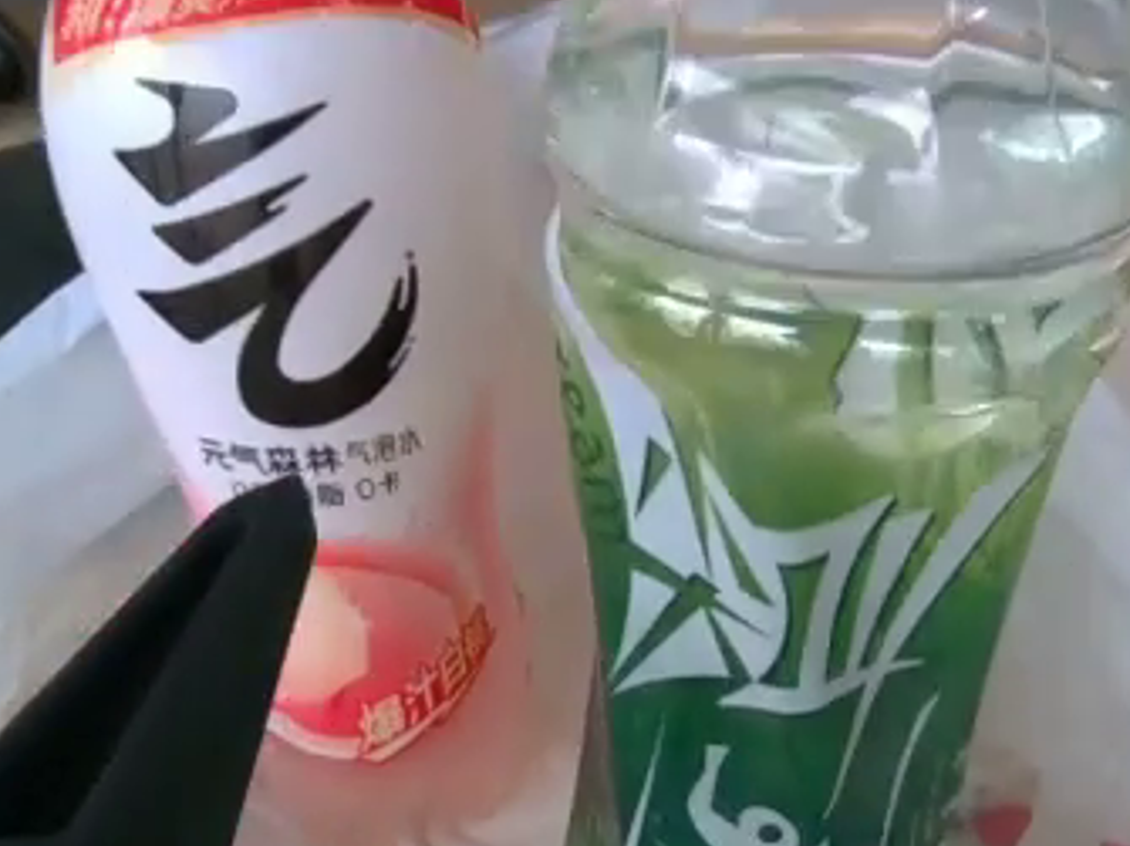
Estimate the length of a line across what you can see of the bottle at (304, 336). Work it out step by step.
Physical size ≈ 6.0 cm
Endpoints: (137, 373), (526, 289)
Apparent size = √((526 − 137)² + (373 − 289)²) = 398 px
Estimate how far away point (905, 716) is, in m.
0.14
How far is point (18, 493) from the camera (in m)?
0.20
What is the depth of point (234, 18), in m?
0.13
